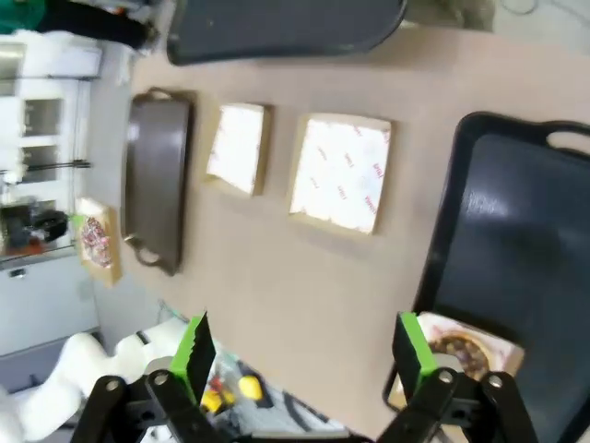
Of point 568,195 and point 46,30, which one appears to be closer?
point 568,195

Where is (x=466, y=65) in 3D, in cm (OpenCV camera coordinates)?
(19.3, -18.6, 31.3)

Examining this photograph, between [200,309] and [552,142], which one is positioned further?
[200,309]

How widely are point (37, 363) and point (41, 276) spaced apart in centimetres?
119.7

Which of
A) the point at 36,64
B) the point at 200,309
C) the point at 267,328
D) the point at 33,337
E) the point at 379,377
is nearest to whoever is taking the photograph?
the point at 379,377

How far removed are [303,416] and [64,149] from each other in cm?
394.8

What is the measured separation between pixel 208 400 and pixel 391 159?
2.790 feet

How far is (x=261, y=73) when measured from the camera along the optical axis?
1.632 feet

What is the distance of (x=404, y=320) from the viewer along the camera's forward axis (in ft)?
0.39

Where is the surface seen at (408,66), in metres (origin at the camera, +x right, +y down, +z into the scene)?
(0.136, -0.197, 0.357)

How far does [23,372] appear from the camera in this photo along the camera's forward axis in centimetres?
294.5

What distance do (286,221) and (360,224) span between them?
12.8 cm

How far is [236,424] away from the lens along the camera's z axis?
0.91 m

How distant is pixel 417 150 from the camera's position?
1.211 ft

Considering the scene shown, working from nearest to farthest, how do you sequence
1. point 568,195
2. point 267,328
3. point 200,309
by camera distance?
point 568,195, point 267,328, point 200,309

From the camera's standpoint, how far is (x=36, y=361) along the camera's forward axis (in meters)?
3.10

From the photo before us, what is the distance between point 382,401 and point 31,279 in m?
4.13

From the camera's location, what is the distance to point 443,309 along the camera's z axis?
1.206 ft

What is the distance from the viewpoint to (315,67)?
43.6cm

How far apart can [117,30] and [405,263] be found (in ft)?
8.97

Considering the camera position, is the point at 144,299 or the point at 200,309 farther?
the point at 144,299

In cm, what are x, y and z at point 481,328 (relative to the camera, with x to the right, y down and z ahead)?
(21.8, 11.5, 34.0)

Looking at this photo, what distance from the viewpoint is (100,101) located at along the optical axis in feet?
9.92
